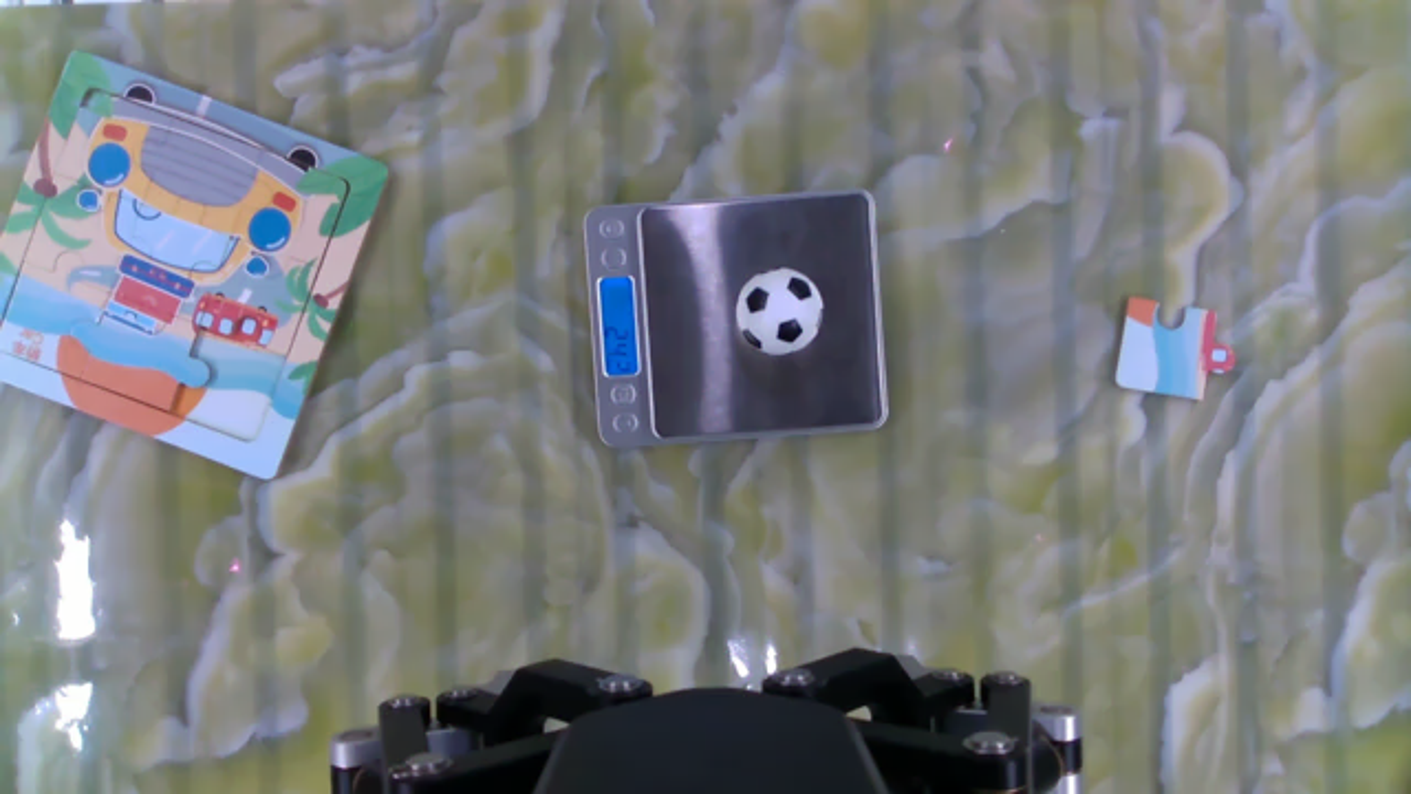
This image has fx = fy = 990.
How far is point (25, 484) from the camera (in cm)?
44.9
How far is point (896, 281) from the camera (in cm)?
45.6
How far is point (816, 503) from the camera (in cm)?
45.7
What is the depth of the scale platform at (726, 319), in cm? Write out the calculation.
Physical span ≈ 12.8 cm
Endpoints: (593, 328), (879, 309)
Span in pixels = √((879 − 593)² + (328 − 309)²) = 287 px
Distance from the camera = focal length × physical span ÷ span in pixels = 990 × 12.8 ÷ 287 = 44.2 cm
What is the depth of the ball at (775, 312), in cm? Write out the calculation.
Physical span ≈ 3.4 cm
Endpoints: (737, 312), (821, 312)
Span in pixels = 821 − 737 = 84 px
Distance from the camera = focal length × physical span ÷ span in pixels = 990 × 3.4 ÷ 84 = 40.1 cm
